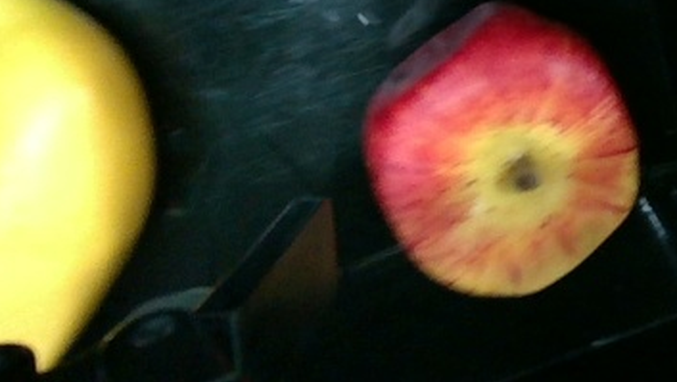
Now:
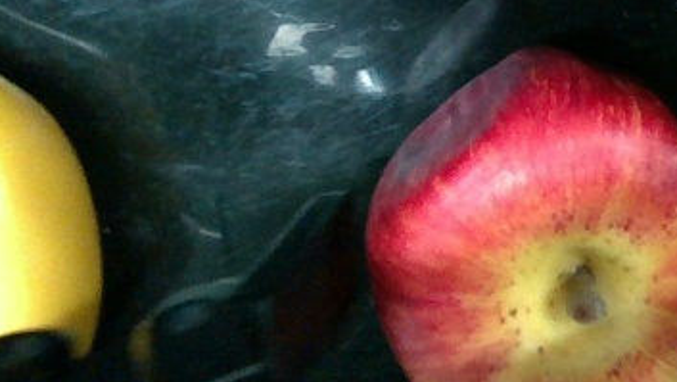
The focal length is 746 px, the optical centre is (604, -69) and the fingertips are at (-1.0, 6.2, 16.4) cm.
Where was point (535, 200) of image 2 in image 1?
[491, 99]
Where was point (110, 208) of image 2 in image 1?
[159, 121]
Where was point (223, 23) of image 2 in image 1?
out of view
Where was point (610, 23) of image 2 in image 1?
out of view
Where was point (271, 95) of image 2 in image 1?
[285, 38]
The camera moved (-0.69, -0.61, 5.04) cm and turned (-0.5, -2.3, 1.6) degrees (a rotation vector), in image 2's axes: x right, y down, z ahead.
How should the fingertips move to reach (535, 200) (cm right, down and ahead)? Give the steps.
Match in image 1: (491, 99)
Lens distortion: small
With the camera's turn undone = (491, 99) rotated by (0.5, 2.3, -1.6) degrees = (526, 94)
Disparity in y = 94 - 200 = -106 px
Pixels from centre = 94 - (-69) = 163 px
Depth = (focal length · move down - pixels from centre · move ahead) / disparity = (746 · (-0.61) - 163 · 5.04) / (-106) = (-455.06 - 821.52) / (-106) = -1276.58 / (-106) = 12.0 cm
Right of the camera = (x - centre x) · depth / focal length = (535 - 604) · 12.0 / 746 = -1.1 cm
Down from the camera = (y - centre y) · depth / focal length = (200 - (-69)) · 12.0 / 746 = 4.3 cm
From the fingertips = (right, down, depth) - fingertips = (-1.1, 4.3, 12.0) - (-1.0, 6.2, 16.4) = (-0.1, -1.9, -4.4) cm
If I closed now, would that point be between the fingertips? no
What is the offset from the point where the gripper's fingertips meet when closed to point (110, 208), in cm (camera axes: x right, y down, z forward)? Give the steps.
Match in image 1: (159, 121)
Lens distortion: small
With the camera's turn undone = (159, 121) rotated by (0.5, 2.3, -1.6) degrees = (205, 122)
Disparity in x = 205 - 110 = 95 px
Pixels from centre = 205 - 604 = -399 px
Depth = (focal length · move right - pixels from centre · move ahead) / disparity = (746 · (-0.69) - (-399) · 5.04) / 95 = (-514.74 - (-2010.96)) / 95 = 1496.22 / 95 = 15.7 cm
Right of the camera = (x - centre x) · depth / focal length = (110 - 604) · 15.7 / 746 = -10.4 cm
Down from the camera = (y - centre y) · depth / focal length = (208 - (-69)) · 15.7 / 746 = 5.8 cm
From the fingertips = (right, down, depth) - fingertips = (-10.4, 5.8, 15.7) - (-1.0, 6.2, 16.4) = (-9.4, -0.4, -0.7) cm
If I closed now, would that point be between the fingertips? no
